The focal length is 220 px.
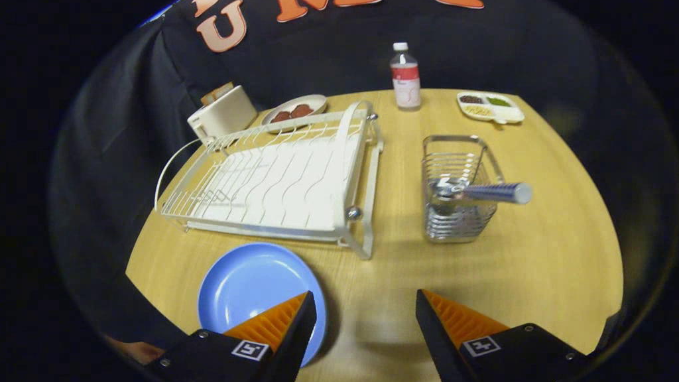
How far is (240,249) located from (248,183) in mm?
181

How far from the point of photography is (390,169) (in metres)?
0.33

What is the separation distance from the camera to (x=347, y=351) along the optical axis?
0.556ft

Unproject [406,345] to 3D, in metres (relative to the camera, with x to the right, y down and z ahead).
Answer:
(0.063, 0.178, 0.159)

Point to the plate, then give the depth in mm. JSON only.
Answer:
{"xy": [253, 288], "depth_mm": 239}

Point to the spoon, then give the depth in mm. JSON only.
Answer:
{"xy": [482, 192], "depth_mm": 129}

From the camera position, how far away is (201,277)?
0.965 ft

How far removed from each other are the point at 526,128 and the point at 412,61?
0.948 ft

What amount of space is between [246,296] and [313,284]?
0.344 feet

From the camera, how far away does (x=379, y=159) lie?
14.04 inches

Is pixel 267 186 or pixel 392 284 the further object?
pixel 267 186

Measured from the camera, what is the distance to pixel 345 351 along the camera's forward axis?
0.17 m

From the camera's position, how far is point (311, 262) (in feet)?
0.85

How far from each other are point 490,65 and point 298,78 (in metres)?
0.62

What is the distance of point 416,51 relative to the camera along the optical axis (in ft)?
1.56

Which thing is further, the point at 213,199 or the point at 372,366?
the point at 213,199

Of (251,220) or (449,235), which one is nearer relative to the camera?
(449,235)

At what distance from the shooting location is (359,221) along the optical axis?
28.3 cm

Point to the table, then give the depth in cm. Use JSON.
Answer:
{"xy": [528, 272], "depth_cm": 16.1}

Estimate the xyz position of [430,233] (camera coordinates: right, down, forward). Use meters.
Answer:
(0.098, 0.052, 0.219)
